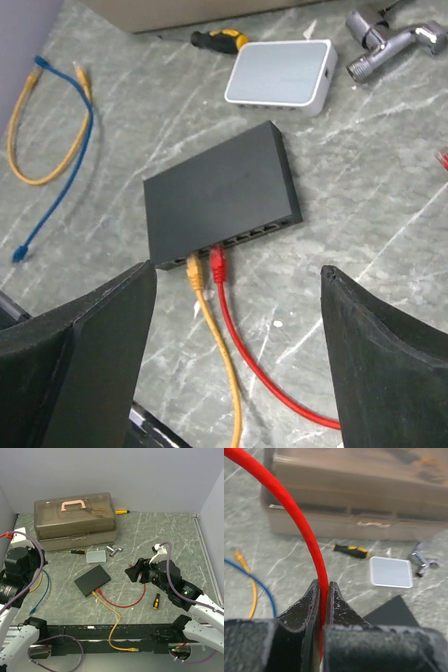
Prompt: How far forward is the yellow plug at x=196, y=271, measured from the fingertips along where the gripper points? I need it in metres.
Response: around 0.133 metres

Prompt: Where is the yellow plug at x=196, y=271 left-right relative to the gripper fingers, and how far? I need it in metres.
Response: left: 0.047 metres

